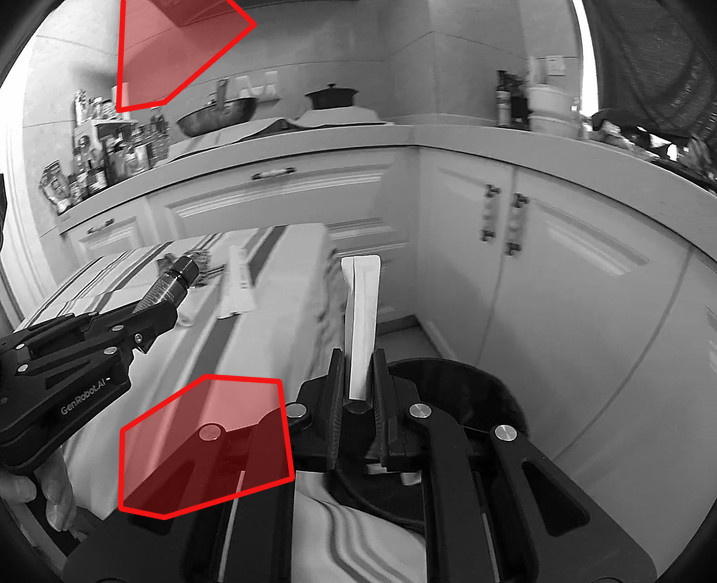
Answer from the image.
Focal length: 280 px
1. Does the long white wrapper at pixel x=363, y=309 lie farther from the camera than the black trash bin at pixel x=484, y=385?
nope
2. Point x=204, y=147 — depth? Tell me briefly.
Somewhere near 26.4 inches.
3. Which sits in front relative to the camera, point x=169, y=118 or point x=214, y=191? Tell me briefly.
Closer: point x=214, y=191
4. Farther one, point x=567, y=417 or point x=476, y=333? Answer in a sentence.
Point x=476, y=333 is further.
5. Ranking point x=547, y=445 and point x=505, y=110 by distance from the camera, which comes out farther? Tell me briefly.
Farther: point x=505, y=110
